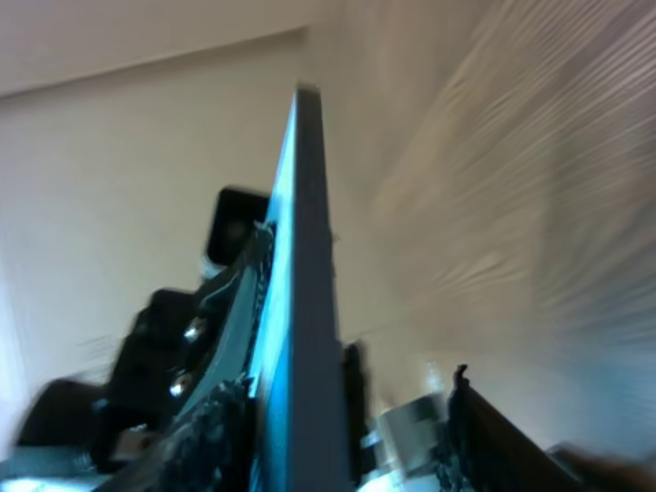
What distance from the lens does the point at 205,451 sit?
0.07 m

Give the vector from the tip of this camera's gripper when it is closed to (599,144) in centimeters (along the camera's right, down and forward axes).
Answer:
(15.6, -9.5, 15.9)

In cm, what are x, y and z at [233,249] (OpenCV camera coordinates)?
(-4.4, 0.2, 21.2)

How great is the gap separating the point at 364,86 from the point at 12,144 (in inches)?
27.46

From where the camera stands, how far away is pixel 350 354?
0.22m

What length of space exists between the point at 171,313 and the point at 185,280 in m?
0.70

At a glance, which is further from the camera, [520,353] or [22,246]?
[22,246]

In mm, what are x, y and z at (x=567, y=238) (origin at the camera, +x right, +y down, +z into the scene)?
(175, -5, 311)

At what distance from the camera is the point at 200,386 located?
134 mm

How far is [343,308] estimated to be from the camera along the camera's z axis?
0.87 m

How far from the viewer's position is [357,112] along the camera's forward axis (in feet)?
2.41

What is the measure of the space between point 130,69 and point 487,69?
0.82 metres

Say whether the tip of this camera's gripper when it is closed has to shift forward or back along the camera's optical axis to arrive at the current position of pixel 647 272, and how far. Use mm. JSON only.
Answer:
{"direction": "forward", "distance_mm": 155}

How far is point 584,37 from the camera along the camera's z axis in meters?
0.24

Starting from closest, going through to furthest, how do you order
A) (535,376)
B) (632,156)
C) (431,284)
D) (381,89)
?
(632,156) → (535,376) → (381,89) → (431,284)

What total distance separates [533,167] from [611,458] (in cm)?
25.0

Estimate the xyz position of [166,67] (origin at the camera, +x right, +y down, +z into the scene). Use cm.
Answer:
(-33.2, -36.7, 92.9)

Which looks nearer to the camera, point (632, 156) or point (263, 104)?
point (632, 156)

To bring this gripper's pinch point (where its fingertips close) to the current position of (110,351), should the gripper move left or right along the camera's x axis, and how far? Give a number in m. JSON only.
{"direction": "left", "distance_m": 0.397}

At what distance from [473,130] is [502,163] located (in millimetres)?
47

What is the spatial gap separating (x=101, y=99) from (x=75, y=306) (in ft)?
1.35

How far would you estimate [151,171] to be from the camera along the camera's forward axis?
0.89m

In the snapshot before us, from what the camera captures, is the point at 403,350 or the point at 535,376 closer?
the point at 535,376

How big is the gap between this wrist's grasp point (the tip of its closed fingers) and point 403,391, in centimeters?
81.0

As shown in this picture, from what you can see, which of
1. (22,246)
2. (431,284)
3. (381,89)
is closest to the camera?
(381,89)

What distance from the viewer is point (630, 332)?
0.920 ft

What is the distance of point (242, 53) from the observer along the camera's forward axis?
3.105 feet
